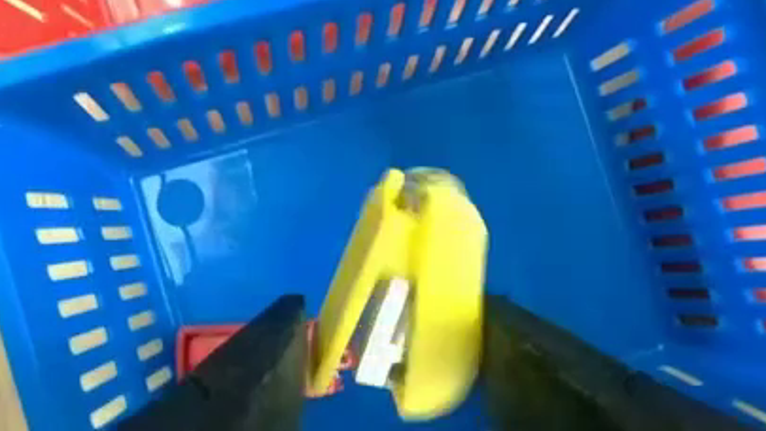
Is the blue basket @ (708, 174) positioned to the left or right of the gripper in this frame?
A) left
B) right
B)
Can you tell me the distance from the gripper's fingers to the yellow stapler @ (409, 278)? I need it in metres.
0.011 metres
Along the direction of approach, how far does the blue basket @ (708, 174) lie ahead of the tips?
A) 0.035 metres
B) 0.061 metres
A)
